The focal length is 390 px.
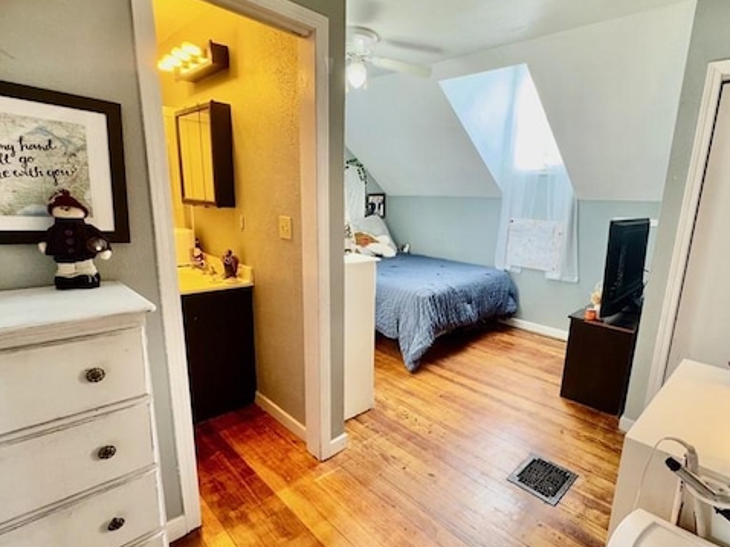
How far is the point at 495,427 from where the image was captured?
2348 mm

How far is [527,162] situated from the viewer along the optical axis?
3852 mm

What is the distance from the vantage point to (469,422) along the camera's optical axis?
7.91 feet

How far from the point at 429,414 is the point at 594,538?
1151mm

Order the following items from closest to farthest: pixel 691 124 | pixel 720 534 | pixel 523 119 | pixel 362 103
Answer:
pixel 720 534, pixel 691 124, pixel 523 119, pixel 362 103

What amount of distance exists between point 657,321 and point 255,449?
2396mm

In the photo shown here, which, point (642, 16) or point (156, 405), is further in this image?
point (642, 16)

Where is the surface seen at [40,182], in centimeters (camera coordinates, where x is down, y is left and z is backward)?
(-25, 89, -123)

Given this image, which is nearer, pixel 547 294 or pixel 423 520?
pixel 423 520

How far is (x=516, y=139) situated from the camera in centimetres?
379

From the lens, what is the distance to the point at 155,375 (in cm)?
150

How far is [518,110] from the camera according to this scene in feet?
12.1

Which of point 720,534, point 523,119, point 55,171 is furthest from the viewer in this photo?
point 523,119

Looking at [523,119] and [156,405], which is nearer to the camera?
[156,405]

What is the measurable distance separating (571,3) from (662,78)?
0.89m

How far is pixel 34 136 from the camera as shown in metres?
1.21

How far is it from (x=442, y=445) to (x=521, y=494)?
0.51 meters

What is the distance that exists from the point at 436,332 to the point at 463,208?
1.95 metres

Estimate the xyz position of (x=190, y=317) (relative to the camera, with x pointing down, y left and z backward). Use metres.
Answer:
(0.25, 0.95, -2.32)

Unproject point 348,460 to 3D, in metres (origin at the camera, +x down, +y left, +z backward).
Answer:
(1.00, 0.07, -2.08)

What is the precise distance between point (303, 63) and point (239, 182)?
0.98 metres

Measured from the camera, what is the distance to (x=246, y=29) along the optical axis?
2.27 metres

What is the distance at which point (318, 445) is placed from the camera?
2083 mm
